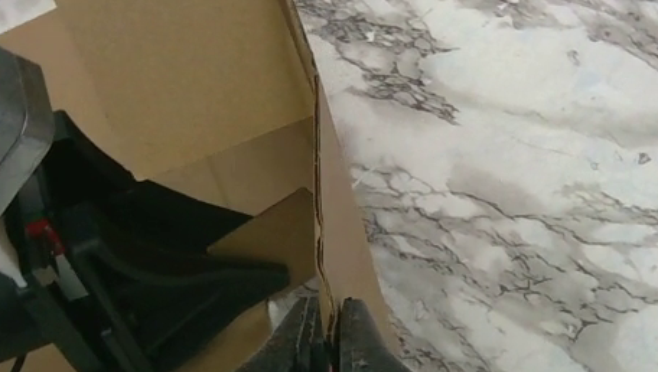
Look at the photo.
How far do you reckon the point at <276, 19> is from the point at <481, 82>? Answer in inches. Round it. Digits only. -> 9
Give me the range from the camera to the point at <276, 19>. Answer in inches. Round it. Digits only. -> 7
The point at <476, 10> closer than 30 inches to the lens? Return a boolean. -> true
Which one is more in the foreground, the point at <276, 105> or the point at <481, 82>? -> point at <276, 105>
the camera and the point at <360, 369> less than 6 inches apart? Return a boolean. -> true
